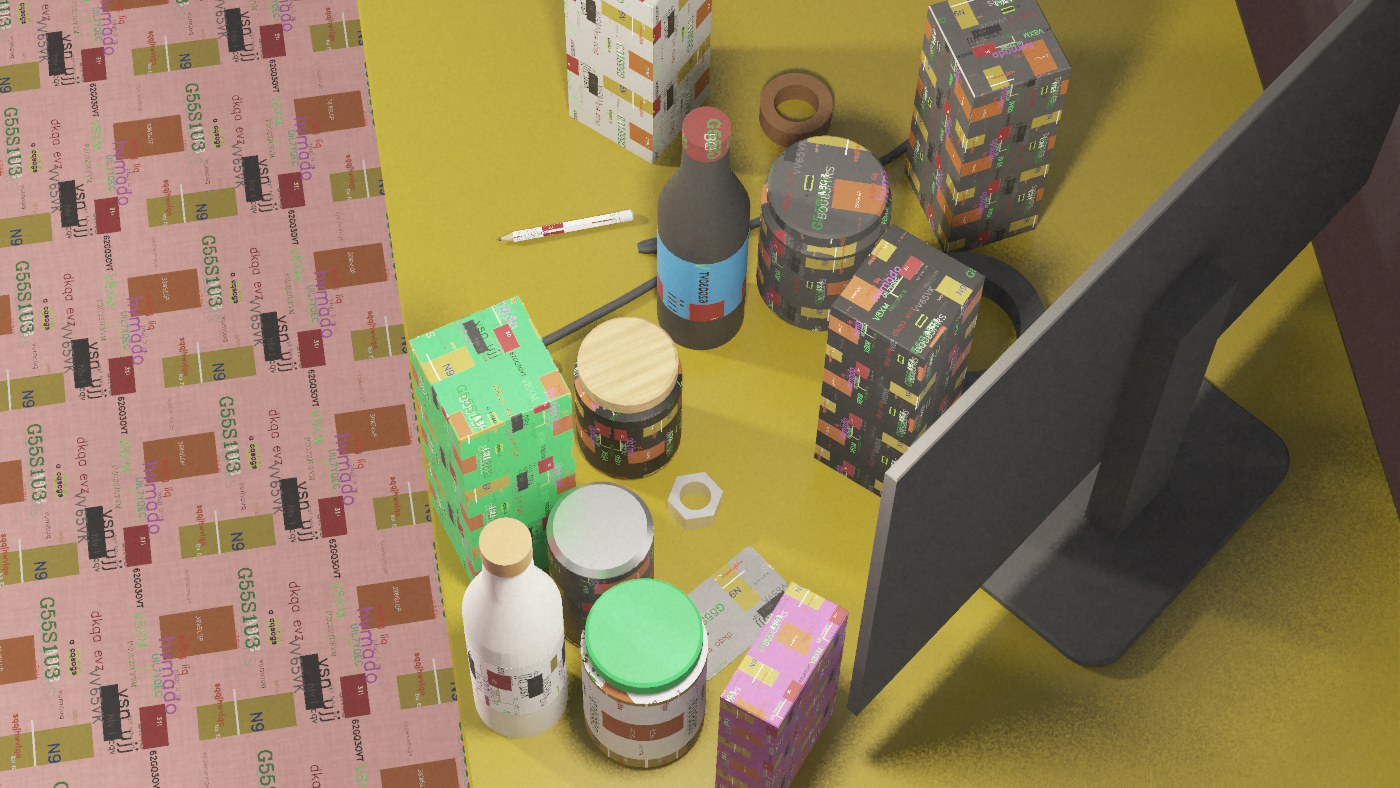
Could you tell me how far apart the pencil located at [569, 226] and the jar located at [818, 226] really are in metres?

0.21m

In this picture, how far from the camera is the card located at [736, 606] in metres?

1.88m

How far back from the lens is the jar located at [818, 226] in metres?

1.88m

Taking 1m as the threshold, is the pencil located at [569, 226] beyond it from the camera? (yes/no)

yes

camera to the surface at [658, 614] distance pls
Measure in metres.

1.74m

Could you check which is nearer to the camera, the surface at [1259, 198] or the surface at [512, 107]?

the surface at [1259, 198]

